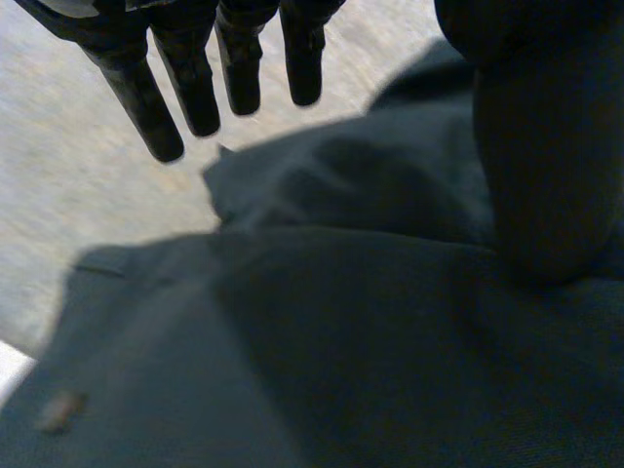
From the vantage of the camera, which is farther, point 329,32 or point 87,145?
point 329,32

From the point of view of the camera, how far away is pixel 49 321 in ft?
1.469

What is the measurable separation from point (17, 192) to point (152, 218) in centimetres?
14.3

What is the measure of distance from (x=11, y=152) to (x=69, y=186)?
65 mm

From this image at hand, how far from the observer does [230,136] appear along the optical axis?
504mm

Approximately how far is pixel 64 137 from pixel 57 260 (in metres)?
0.142

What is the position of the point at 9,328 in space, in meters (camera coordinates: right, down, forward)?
(-0.347, 0.104, 0.433)

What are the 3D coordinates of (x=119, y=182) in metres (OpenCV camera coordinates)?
(-0.234, -0.066, 0.460)

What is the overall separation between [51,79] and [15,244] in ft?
0.621

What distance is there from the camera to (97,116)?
1.455 feet

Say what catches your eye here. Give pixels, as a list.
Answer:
- dark garment [341,341]

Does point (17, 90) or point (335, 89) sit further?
point (335, 89)

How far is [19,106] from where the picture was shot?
0.415m

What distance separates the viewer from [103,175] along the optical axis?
0.453m

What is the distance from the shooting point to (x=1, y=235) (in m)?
0.421

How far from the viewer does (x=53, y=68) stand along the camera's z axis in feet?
1.387

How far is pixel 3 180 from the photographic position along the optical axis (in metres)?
0.417
